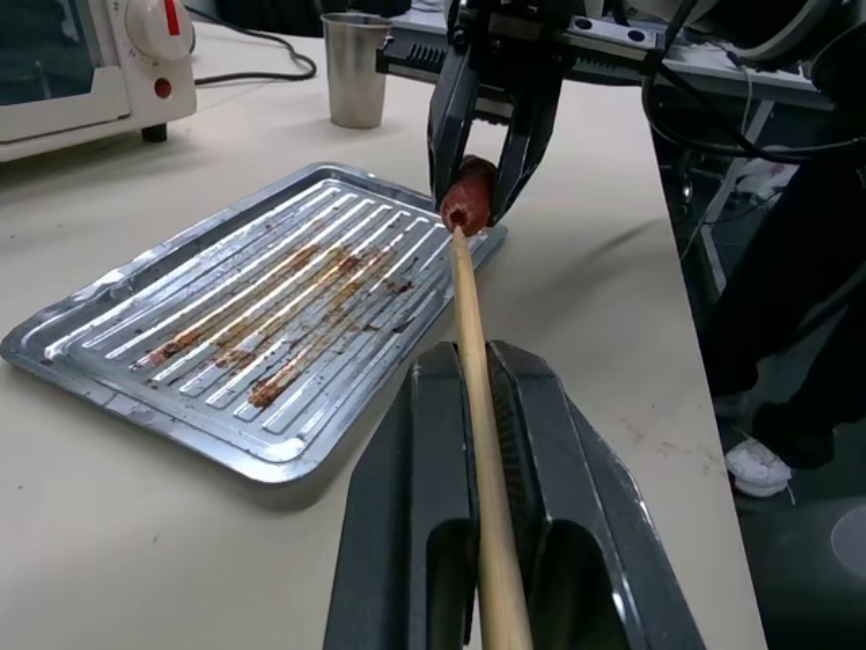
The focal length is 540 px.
> Hey, how wide's the sausage @ 467,202 in mm?
roughly 16 millimeters
> Out of the sausage @ 467,202 and the tray @ 245,339, which one is the farther away?
the tray
